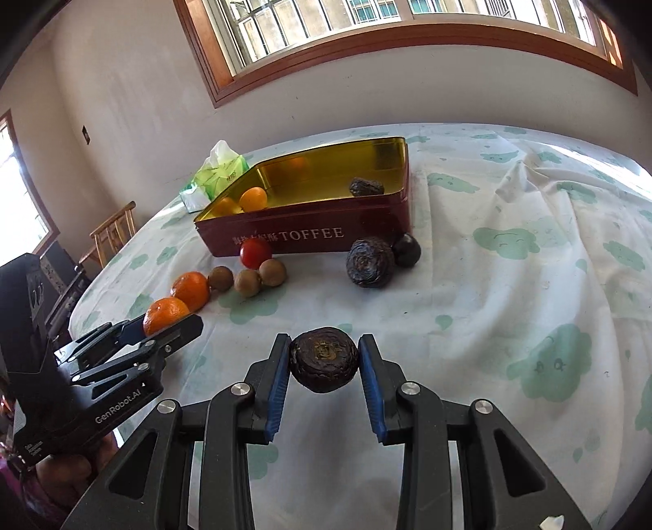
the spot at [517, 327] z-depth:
5 in
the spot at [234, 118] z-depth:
31 in
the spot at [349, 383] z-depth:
5 in
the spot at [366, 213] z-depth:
7 in
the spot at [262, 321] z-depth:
7 in
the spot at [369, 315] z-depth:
6 in
